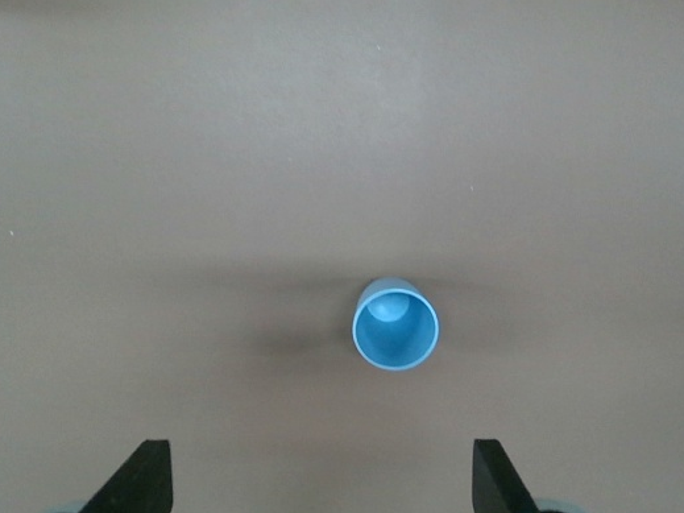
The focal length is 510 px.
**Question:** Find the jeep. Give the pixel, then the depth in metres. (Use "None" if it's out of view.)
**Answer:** None

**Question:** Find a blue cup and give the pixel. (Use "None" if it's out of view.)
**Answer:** (394, 329)

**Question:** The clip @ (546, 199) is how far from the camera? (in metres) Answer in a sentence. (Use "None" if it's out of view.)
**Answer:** None

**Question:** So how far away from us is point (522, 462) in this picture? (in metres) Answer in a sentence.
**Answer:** Measured from the camera, point (522, 462) is 0.592 metres away.

